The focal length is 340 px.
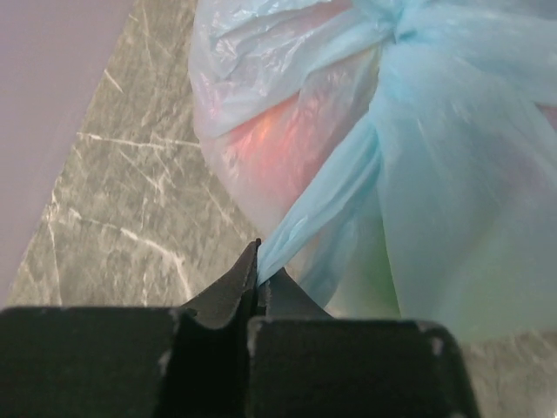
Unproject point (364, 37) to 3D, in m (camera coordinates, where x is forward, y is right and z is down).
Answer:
(0.169, 0.043, -0.087)

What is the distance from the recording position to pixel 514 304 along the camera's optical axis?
17.2 centimetres

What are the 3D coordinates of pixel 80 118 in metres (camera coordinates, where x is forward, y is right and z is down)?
(0.455, -0.265, -0.125)

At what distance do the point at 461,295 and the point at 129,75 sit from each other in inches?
16.94

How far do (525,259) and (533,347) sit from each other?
5.8 cm

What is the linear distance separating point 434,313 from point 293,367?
0.182 metres

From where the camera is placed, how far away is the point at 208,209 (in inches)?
12.41

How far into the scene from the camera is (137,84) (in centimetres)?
41.0

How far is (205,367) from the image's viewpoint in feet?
0.164

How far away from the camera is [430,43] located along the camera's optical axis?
0.160 meters

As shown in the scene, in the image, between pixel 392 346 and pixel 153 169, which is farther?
pixel 153 169

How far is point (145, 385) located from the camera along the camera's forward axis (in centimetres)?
3.0

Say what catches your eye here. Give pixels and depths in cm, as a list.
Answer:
- knot (396, 30): 16.5 cm

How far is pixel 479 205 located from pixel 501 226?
16mm

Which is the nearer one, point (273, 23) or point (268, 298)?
point (268, 298)

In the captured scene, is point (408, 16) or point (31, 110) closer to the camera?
point (408, 16)

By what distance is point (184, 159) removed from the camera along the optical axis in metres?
0.344

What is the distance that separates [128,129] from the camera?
0.401 meters
